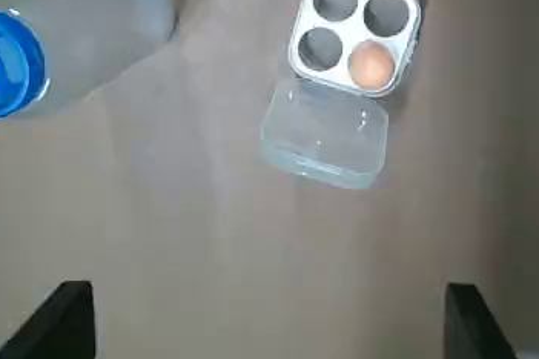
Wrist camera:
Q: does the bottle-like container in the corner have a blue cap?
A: yes, it's blue
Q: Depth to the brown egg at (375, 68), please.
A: Approximately 51 centimeters
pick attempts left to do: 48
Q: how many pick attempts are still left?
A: 48 pick attempts
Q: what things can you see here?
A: there's an egg in a holder with round slots, a clear plastic lid or tray, a clear container with a blue cap, and two black gripper fingers on a brownish surface.
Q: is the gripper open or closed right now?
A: the gripper is open, with its two black fingers spread wide apart.
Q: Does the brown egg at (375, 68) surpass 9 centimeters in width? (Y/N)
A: N
